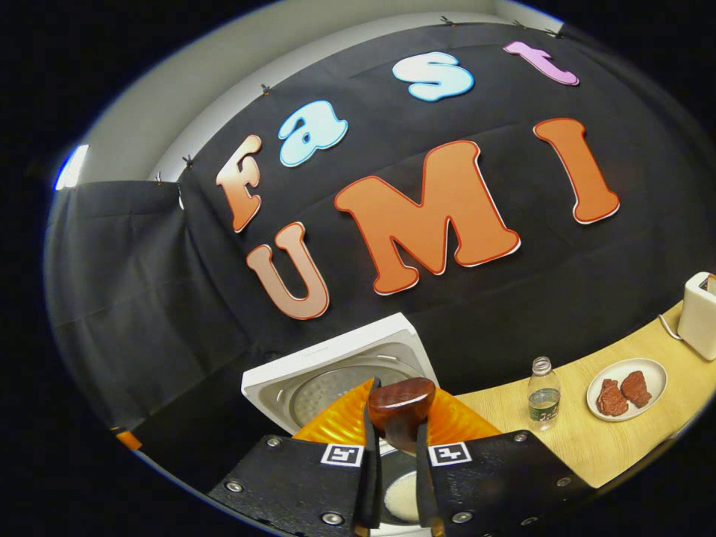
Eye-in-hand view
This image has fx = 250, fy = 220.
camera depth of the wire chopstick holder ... no wire chopstick holder in this image
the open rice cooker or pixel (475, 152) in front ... the open rice cooker
